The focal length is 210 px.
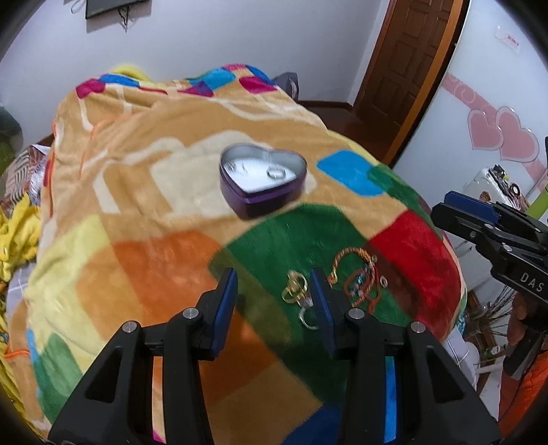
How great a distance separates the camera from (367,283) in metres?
0.18

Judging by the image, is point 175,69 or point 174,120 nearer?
point 174,120

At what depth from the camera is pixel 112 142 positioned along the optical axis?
0.982 feet

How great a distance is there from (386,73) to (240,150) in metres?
1.98

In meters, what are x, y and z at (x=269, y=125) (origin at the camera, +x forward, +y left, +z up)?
(0.334, 0.008, 0.165)

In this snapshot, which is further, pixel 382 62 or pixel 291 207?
pixel 382 62

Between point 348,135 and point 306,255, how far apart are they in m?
1.72

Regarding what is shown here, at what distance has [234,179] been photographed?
0.22 meters

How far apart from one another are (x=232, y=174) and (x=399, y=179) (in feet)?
0.94

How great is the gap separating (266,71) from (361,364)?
5.662 feet

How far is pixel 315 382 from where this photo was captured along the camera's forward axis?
4.64 inches

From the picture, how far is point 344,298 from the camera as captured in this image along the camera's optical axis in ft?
0.30

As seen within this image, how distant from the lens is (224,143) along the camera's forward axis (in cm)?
28.6

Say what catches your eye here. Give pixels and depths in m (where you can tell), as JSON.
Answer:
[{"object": "patchwork blanket", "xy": [163, 260], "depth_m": 0.165}, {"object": "brown door", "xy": [409, 56]}, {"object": "purple heart-shaped tin", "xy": [263, 196], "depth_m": 0.199}, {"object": "silver ring", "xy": [307, 317]}]

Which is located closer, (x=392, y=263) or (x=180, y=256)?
(x=180, y=256)

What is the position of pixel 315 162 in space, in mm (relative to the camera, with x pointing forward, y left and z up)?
(292, -60, 86)

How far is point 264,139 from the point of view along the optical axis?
0.31 meters

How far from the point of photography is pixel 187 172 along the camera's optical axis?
24.5cm
